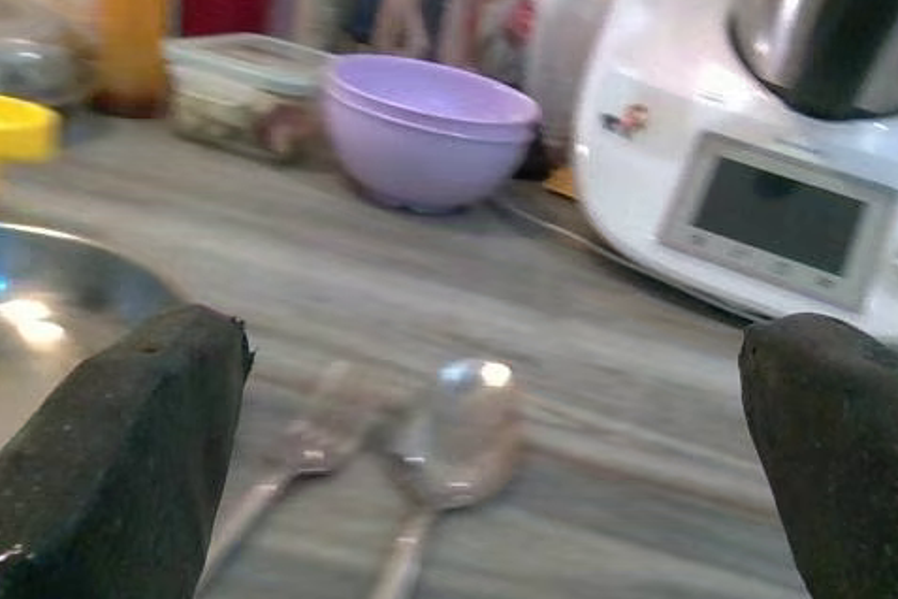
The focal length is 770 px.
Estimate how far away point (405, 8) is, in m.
0.586
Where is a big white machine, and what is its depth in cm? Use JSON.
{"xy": [810, 106], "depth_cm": 47.1}
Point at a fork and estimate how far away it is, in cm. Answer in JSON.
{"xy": [287, 462], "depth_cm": 24.0}
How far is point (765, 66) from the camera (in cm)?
48.7
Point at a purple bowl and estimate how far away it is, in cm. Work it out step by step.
Location: (422, 134)
Edge pixels: (321, 111), (520, 161)
Size in the image = √((520 - 321)² + (161 - 111)²) = 205 px
Real size ≈ 13.0 cm
Depth = focal length × real size / size in the image = 770 × 13.0 / 205 = 48.8 cm
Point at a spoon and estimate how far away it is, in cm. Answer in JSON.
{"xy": [413, 526], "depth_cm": 22.9}
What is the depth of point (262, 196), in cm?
46.0
